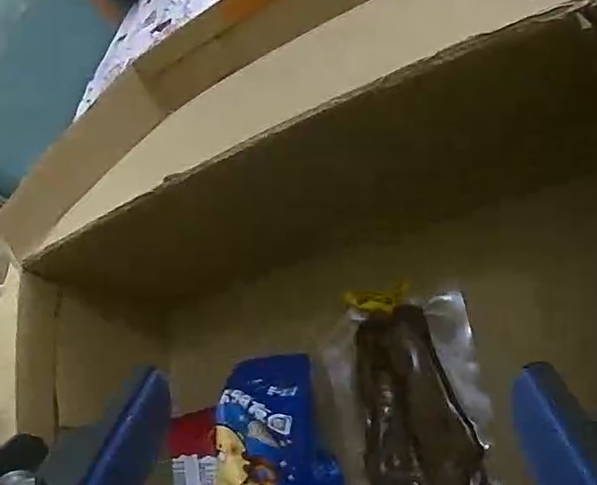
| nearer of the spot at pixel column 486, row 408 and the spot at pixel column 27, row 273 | The spot at pixel column 486, row 408 |
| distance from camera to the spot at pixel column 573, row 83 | 15 cm |
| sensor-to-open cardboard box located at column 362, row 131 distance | 17 cm |
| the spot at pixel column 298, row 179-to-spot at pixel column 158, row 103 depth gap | 19 cm |
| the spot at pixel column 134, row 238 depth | 24 cm |
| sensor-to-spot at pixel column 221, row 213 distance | 22 cm |
